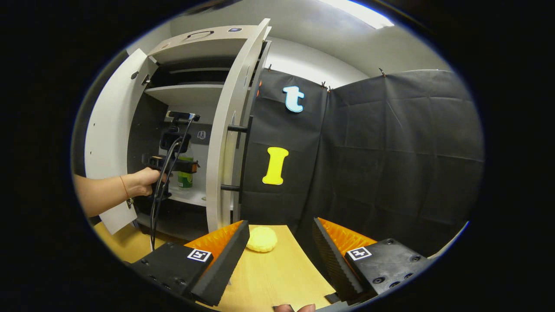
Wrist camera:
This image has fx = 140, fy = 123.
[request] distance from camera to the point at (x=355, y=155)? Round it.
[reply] roughly 0.85m
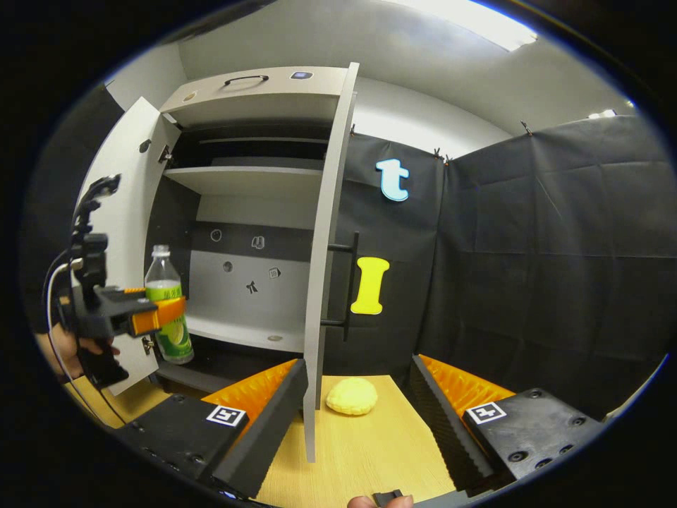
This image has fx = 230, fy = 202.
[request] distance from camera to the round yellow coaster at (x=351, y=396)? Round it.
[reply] roughly 0.60m
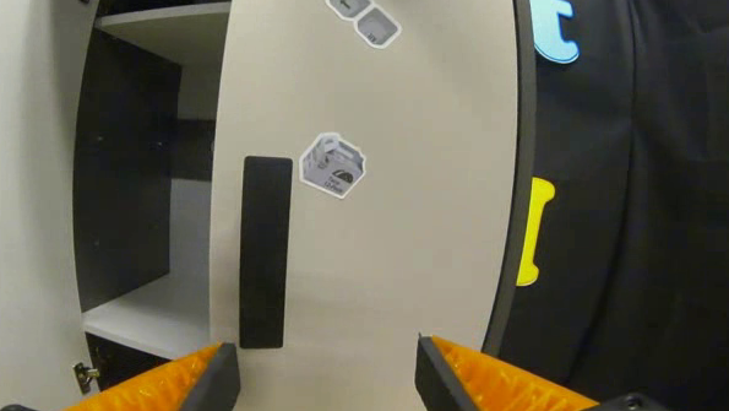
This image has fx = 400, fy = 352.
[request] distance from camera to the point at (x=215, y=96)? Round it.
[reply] roughly 0.66m
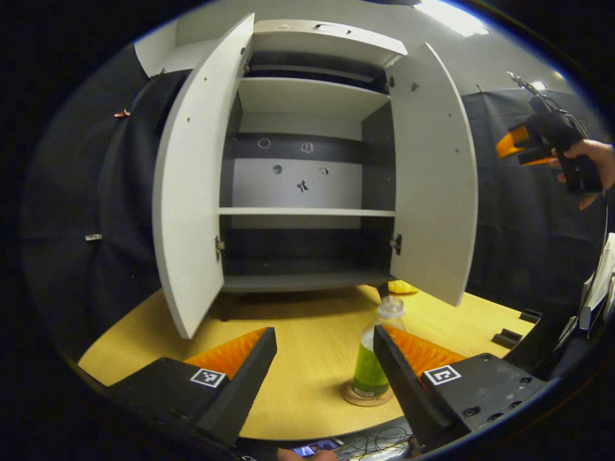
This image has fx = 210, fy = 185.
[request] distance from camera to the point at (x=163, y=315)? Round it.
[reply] roughly 0.46m
